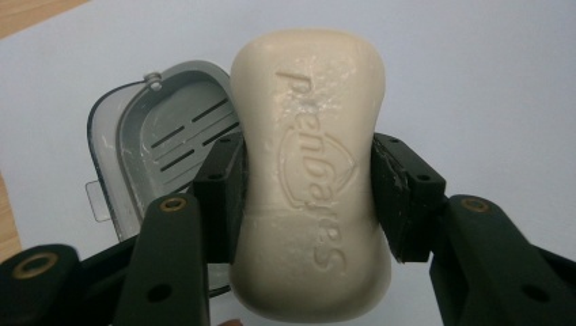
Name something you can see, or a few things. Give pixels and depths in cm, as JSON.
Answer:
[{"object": "soap dish", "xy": [163, 146], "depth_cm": 17.8}, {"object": "soap bar", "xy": [313, 169], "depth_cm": 9.4}]

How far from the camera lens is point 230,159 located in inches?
3.45

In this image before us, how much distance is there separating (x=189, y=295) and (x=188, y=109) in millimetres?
145

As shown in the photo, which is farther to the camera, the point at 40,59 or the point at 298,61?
the point at 40,59

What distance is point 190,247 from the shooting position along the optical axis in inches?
2.38

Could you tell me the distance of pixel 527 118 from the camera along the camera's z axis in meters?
0.209

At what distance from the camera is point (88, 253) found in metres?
0.185

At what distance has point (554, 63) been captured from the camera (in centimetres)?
21.8

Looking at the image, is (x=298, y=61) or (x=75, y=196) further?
(x=75, y=196)

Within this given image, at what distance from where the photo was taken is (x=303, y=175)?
94 mm

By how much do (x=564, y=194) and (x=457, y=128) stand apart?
0.081 metres

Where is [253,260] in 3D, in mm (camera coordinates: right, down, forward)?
(-11, 30, 92)

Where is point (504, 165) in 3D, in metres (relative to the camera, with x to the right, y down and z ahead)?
(0.149, 0.001, 0.201)

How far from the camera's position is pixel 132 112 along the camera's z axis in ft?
0.568

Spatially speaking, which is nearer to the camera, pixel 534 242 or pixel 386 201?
pixel 386 201

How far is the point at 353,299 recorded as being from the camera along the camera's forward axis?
0.297 feet

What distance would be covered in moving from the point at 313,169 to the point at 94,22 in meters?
0.234
